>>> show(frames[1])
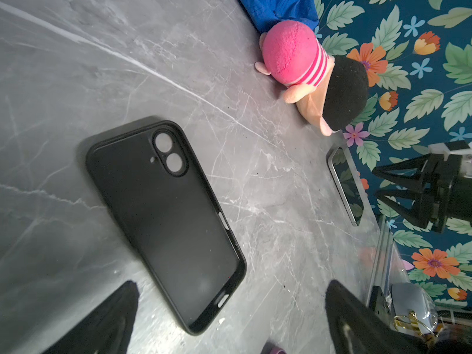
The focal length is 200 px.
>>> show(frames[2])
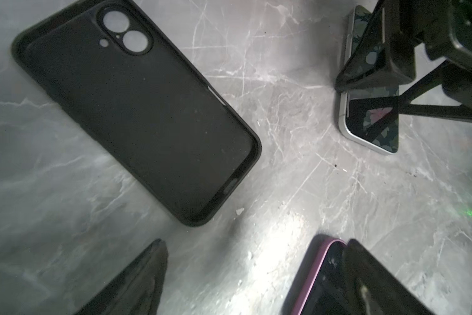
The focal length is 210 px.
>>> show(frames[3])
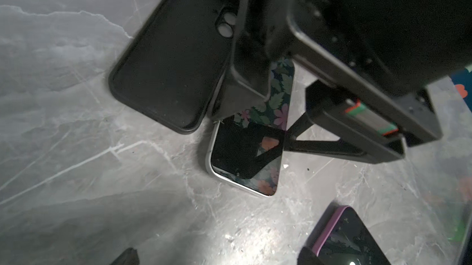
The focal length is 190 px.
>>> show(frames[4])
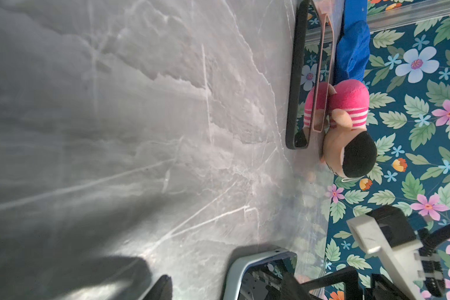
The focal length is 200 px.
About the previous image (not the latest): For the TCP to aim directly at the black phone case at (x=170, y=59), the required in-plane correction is 0.04 metres to the left and 0.08 metres up.
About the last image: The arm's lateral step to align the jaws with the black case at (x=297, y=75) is 0.08 metres to the right.
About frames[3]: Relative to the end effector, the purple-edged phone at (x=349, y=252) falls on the right.
